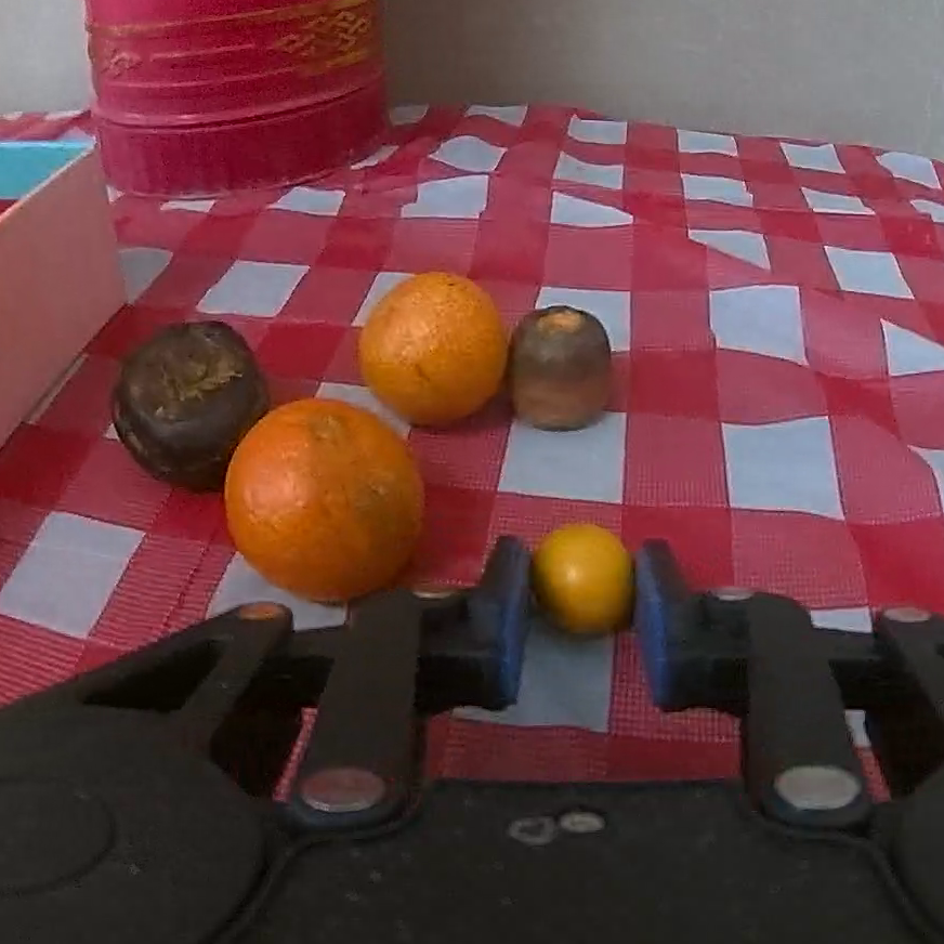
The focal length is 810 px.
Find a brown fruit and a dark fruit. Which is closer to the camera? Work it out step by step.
Brown fruit: at (558, 358), depth ≈ 19.8 cm
Dark fruit: at (191, 388), depth ≈ 17.4 cm
Depths: 17.4 < 19.8
Closer: dark fruit
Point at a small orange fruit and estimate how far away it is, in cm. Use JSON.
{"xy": [323, 490], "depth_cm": 14.1}
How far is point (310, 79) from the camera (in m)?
0.30
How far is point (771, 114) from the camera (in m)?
0.42
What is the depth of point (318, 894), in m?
0.04
